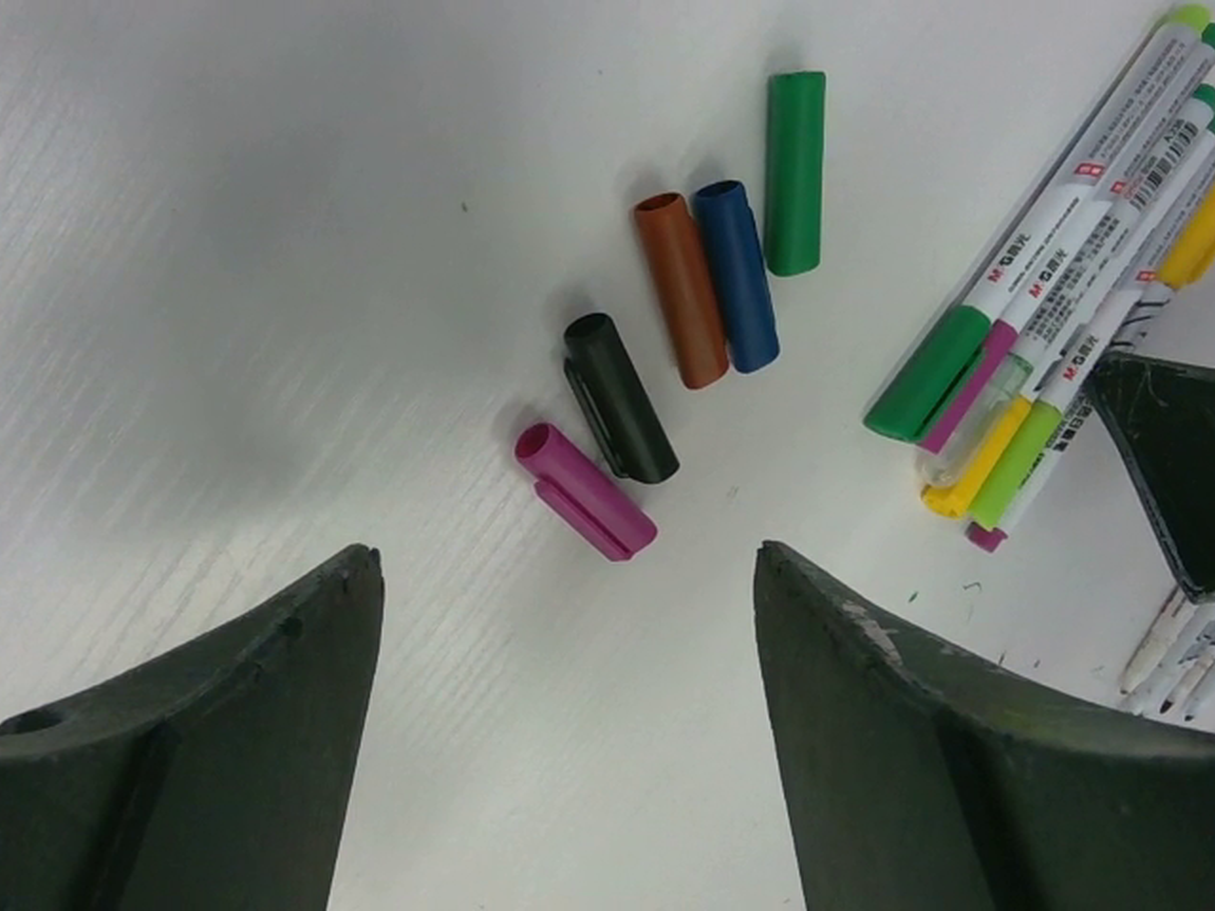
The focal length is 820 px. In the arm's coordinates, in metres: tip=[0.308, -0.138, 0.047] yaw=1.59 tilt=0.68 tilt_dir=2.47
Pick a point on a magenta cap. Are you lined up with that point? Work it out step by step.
Magenta cap: pixel (578, 488)
Spot straight below the gripper: (489, 487)
Gap right in the image ≈ 0.017 m
Gap up in the image ≈ 0.000 m
Image right, in the arm's axes = (cos(yaw), sin(yaw)) = (cos(1.59), sin(1.59)) = (-0.019, 1.000)
Image up, in the arm's axes = (-sin(yaw), cos(yaw)) = (-1.000, -0.019)
Move = gap right · image right + gap up · image up = 0.017 · (-0.019, 1.000) + 0.000 · (-1.000, -0.019) = (0.000, 0.017) m
Goal = tip + move = (0.308, -0.138) + (0.000, 0.017) = (0.308, -0.121) m
Length of the move = √(0.000² + 0.017²) = 0.017 m
Lined up (within 0.02 m)? 0.017 < 0.02, so yes
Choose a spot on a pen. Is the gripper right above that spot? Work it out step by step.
Pen: pixel (1064, 312)
Spot straight below the gripper: (489, 487)
Gap right in the image ≈ 0.172 m
Gap up in the image ≈ 0.025 m
Image right, in the arm's axes = (cos(yaw), sin(yaw)) = (cos(1.59), sin(1.59)) = (-0.019, 1.000)
Image up, in the arm's axes = (-sin(yaw), cos(yaw)) = (-1.000, -0.019)
Move = gap right · image right + gap up · image up = 0.172 · (-0.019, 1.000) + 0.025 · (-1.000, -0.019) = (-0.028, 0.172) m
Goal = tip + move = (0.308, -0.138) + (-0.028, 0.172) = (0.280, 0.034) m
Length of the move = √((-0.028)² + 0.172²) = 0.174 m
Lined up (within 0.02 m)? 0.174 ≥ 0.02, so no
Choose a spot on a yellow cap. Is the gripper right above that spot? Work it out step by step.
Yellow cap: pixel (946, 501)
Spot straight below the gripper: (489, 487)
Gap right in the image ≈ 0.141 m
Gap up in the image ≈ -0.031 m
Image right, in the arm's axes = (cos(yaw), sin(yaw)) = (cos(1.59), sin(1.59)) = (-0.019, 1.000)
Image up, in the arm's axes = (-sin(yaw), cos(yaw)) = (-1.000, -0.019)
Move = gap right · image right + gap up · image up = 0.141 · (-0.019, 1.000) + (-0.031) · (-1.000, -0.019) = (0.028, 0.142) m
Goal = tip + move = (0.308, -0.138) + (0.028, 0.142) = (0.336, 0.004) m
Length of the move = √(0.028² + 0.142²) = 0.145 m
Lined up (within 0.02 m)? 0.145 ≥ 0.02, so no
